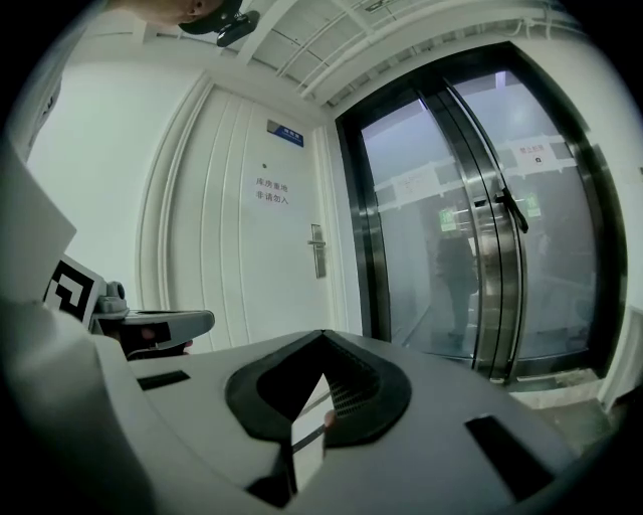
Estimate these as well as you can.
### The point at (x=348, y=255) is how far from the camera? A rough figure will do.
Approx. 106 centimetres

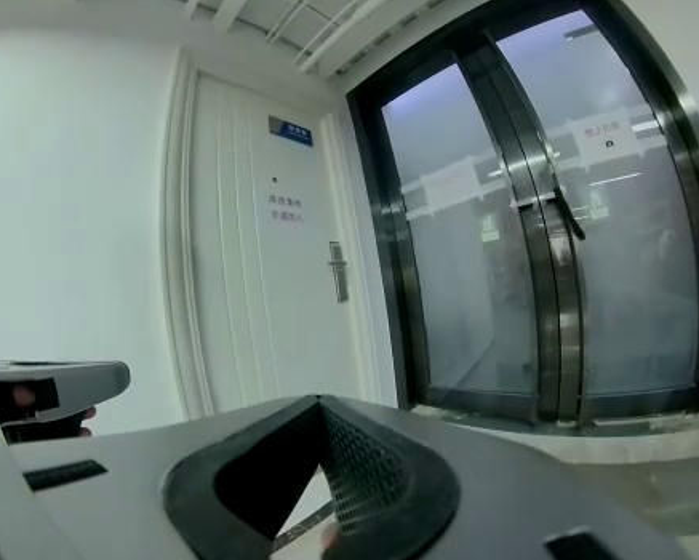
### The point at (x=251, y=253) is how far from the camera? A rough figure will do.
Approx. 94 centimetres

